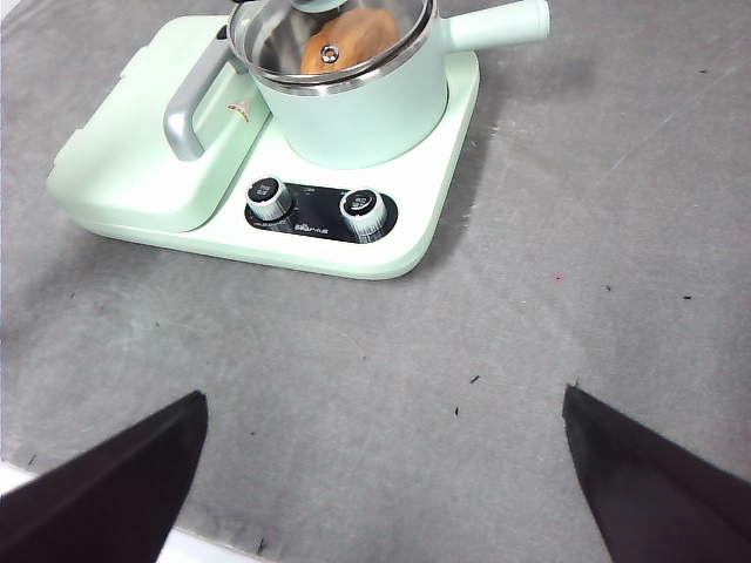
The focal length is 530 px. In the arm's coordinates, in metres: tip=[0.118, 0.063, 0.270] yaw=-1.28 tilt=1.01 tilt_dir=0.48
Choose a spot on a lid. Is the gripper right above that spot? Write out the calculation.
Lid: pixel (296, 41)
Spot straight below the gripper: (498, 561)
Offset right in the picture ≈ -0.105 m
Offset up in the picture ≈ 0.354 m
Picture right, in the arm's axes = (cos(yaw), sin(yaw)) = (cos(-1.28), sin(-1.28)) = (0.287, -0.958)
Picture up, in the arm's axes = (-sin(yaw), cos(yaw)) = (0.958, 0.287)
Move = offset right × picture right + offset up × picture up = -0.105 × (0.287, -0.958) + 0.354 × (0.958, 0.287) = (0.309, 0.202) m
Target = tip + move = (0.118, 0.063) + (0.309, 0.202) = (0.427, 0.265) m
Distance to move = √(0.309² + 0.202²) = 0.369 m
Lined up (within 0.02 m)? 0.369 ≥ 0.02, so no
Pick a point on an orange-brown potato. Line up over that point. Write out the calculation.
Orange-brown potato: pixel (364, 32)
Spot straight below the gripper: (498, 561)
Offset right in the picture ≈ -0.047 m
Offset up in the picture ≈ 0.339 m
Picture right, in the arm's axes = (cos(yaw), sin(yaw)) = (cos(-1.28), sin(-1.28)) = (0.287, -0.958)
Picture up, in the arm's axes = (-sin(yaw), cos(yaw)) = (0.958, 0.287)
Move = offset right × picture right + offset up × picture up = -0.047 × (0.287, -0.958) + 0.339 × (0.958, 0.287) = (0.311, 0.142) m
Target = tip + move = (0.118, 0.063) + (0.311, 0.142) = (0.429, 0.205) m
Distance to move = √(0.311² + 0.142²) = 0.342 m
Already lined up (within 0.02 m)? 0.342 ≥ 0.02, so no
